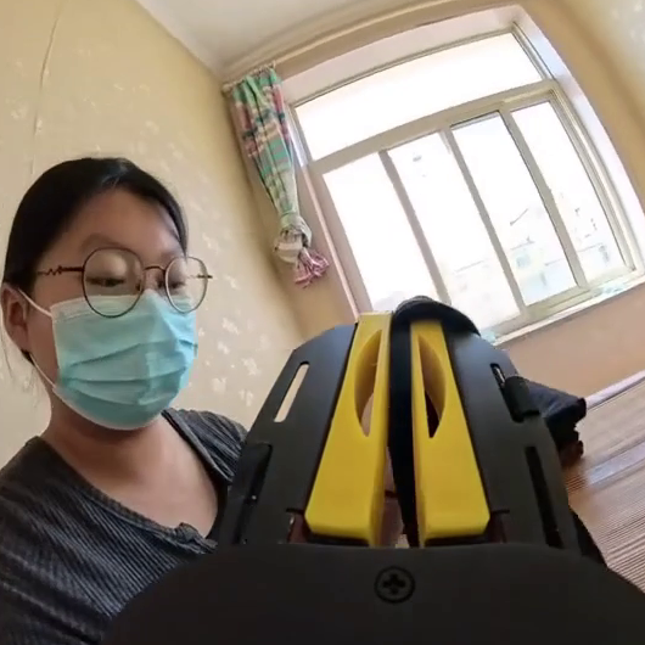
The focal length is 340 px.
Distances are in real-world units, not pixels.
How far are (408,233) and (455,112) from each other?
0.92m

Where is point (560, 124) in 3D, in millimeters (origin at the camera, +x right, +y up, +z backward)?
(1554, 1380, -1703)

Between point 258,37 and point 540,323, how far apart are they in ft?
8.49

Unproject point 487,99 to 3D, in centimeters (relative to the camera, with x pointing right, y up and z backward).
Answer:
(105.0, 153.7, -183.3)

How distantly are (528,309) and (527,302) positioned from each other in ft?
0.18

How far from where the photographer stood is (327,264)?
2099mm

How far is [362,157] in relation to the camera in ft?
7.03

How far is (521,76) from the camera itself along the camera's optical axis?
174.1 cm

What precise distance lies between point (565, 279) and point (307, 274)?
163.4cm

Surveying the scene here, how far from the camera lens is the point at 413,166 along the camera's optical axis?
206.4 centimetres

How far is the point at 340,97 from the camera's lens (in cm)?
217.8

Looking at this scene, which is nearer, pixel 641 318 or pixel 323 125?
pixel 641 318

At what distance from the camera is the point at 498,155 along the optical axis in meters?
1.87

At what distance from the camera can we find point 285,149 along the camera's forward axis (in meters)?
1.91

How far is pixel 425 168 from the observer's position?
6.689 ft

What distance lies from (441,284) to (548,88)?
1.62m

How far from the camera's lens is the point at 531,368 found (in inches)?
67.24

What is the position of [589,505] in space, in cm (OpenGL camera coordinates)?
(74.4, -54.6, -69.5)

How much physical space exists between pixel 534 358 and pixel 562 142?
1489 mm

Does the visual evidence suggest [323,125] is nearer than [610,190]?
No
